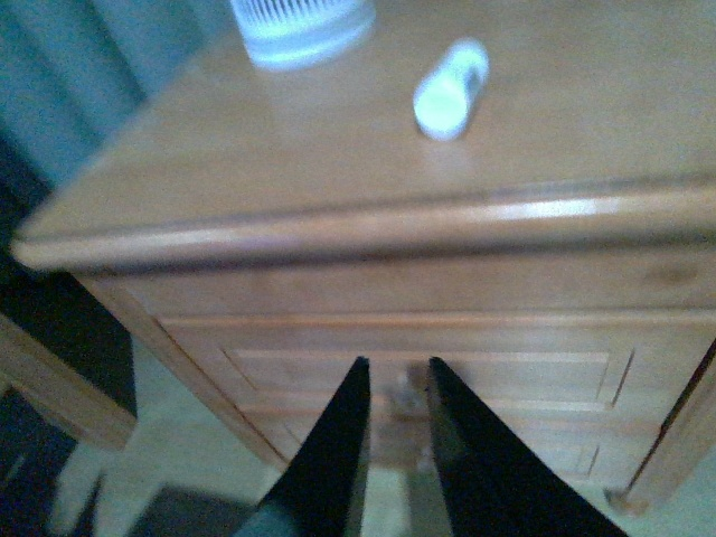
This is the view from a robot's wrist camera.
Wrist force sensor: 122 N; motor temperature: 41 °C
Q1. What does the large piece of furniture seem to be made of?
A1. Brown wood

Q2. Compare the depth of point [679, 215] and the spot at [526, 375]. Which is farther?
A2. the spot at [526, 375]

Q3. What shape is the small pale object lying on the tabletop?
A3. It is a short cylinder.

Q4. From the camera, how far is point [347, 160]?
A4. about 0.235 m

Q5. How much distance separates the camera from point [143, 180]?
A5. about 0.280 m

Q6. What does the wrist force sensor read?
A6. The wrist force sensor reads 122 N.

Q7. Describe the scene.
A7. A brown wooden desk or table with a panelled front fills most of the view, with a small pale cylinder and a ribbed white object on top. Dark gripper fingers reach in from the bottom edge. The floor is pale, and there is something blue-grey at the upper left.

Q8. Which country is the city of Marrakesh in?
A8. Marrakesh is in Morocco.

